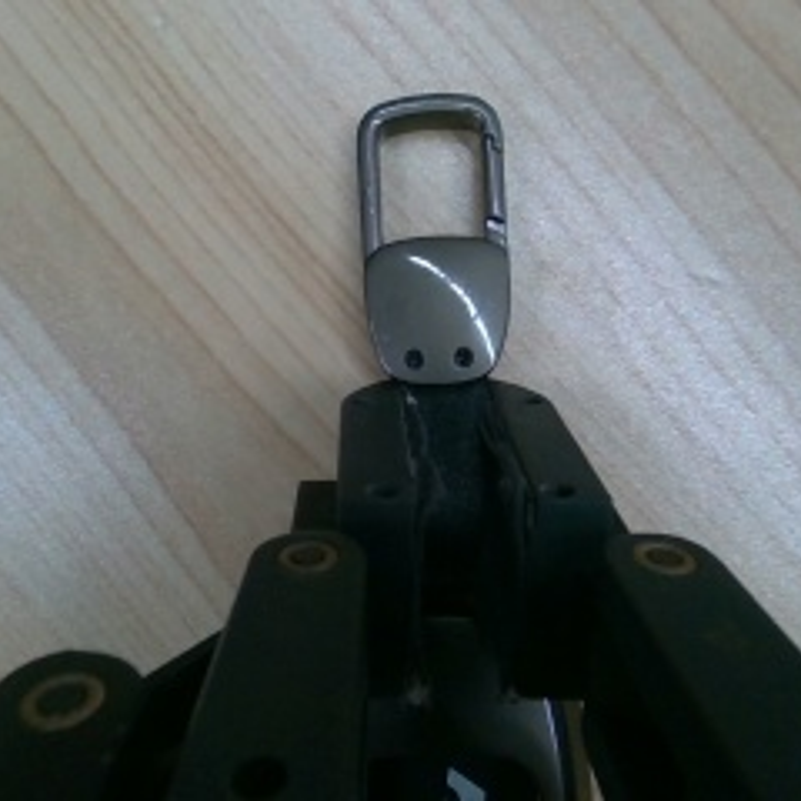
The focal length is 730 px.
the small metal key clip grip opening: 2 cm
